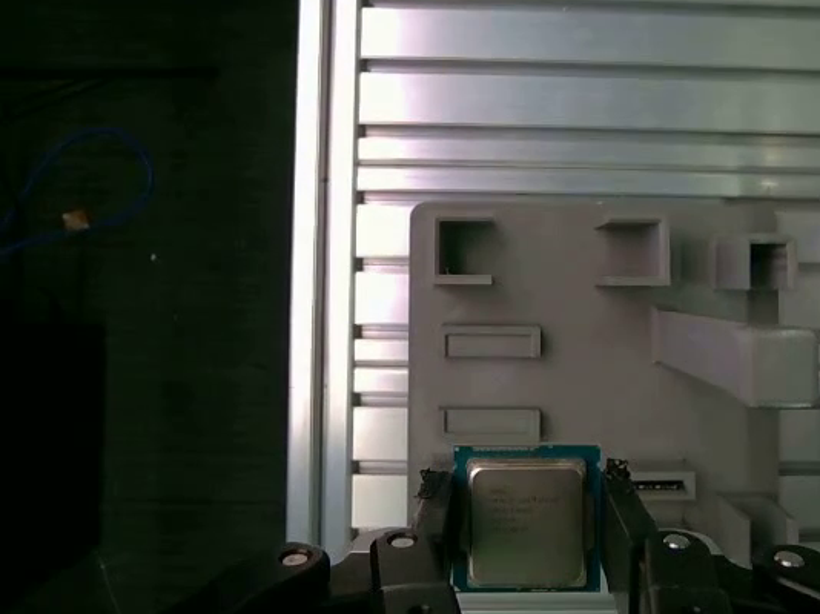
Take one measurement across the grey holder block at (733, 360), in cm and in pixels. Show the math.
Physical span ≈ 2.8 cm
Edge pixels: (729, 394), (739, 322)
Apparent span = √((739 − 729)² + (394 − 322)²) = 73 px
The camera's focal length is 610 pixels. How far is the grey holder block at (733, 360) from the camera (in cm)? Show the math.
Depth = focal length × physical span / apparent span = 610 × 2.8 / 73 = 23.4 cm
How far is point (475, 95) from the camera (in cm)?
36.6
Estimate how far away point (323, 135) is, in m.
0.364
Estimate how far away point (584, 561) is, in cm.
15.0
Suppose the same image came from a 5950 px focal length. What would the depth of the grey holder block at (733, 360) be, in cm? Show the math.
Depth = focal length × physical span / apparent span = 5950 × 2.8 / 73 = 228.2 cm
